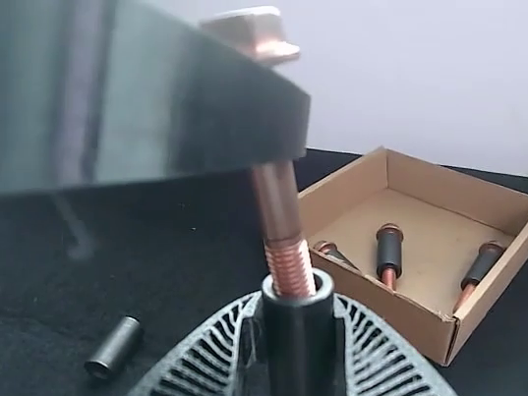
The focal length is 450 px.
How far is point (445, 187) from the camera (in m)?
0.399
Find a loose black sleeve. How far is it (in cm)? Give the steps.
Position in the image: (113, 346)
Opposite edges: (104, 339), (127, 358)
Size in the image = sqrt((127 - 104)**2 + (358 - 339)**2) = 30 px
Real size ~ 2.0 cm
Distance from the camera = focal length * real size / size in the image = 450 * 2.0 / 30 = 30.0 cm
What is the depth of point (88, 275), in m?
0.384
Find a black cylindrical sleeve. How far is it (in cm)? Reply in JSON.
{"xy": [300, 363], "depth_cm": 12.0}
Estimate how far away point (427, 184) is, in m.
0.414
